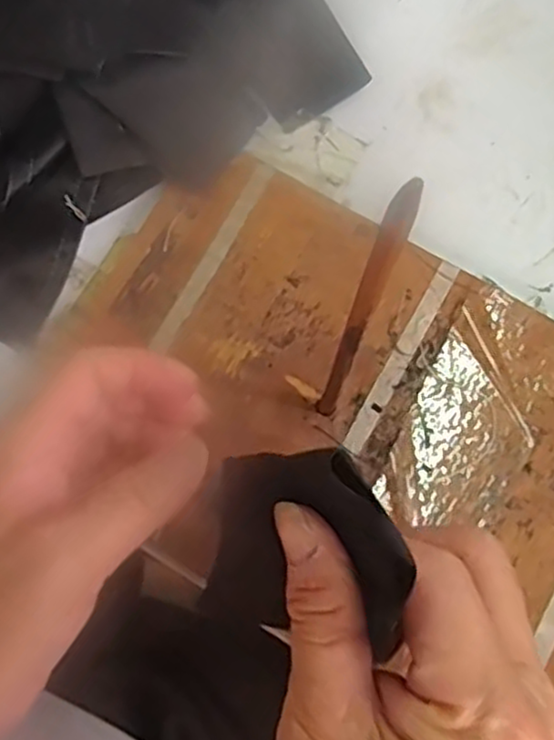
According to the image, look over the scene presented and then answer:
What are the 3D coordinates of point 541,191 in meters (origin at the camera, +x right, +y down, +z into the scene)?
(0.133, -0.091, 0.359)

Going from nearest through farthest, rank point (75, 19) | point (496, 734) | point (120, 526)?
point (496, 734) → point (120, 526) → point (75, 19)

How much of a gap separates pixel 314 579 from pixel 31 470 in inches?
3.37

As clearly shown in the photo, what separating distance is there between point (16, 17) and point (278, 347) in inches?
7.40

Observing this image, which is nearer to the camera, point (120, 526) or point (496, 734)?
point (496, 734)

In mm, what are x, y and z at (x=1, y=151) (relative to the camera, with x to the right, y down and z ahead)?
(-122, -97, 311)

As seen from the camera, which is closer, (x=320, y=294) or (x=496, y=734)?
(x=496, y=734)

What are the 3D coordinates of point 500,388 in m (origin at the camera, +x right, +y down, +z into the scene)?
(0.101, 0.007, 0.334)

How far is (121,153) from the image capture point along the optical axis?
331mm

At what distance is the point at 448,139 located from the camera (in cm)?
36.3

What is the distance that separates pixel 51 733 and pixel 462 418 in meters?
0.214

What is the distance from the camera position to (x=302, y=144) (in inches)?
14.28

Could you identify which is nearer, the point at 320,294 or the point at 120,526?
the point at 120,526

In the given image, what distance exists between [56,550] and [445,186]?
0.256 meters

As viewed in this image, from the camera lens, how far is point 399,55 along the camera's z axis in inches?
14.58

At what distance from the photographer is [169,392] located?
9.84 inches

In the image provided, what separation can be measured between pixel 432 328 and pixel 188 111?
15.5 cm

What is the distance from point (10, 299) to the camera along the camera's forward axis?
0.351 metres

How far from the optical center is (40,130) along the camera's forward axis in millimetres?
314

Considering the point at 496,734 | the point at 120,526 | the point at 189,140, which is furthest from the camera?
the point at 189,140

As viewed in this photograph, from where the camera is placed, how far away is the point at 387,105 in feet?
1.203

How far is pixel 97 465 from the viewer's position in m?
0.231

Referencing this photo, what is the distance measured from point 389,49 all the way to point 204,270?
15.8cm
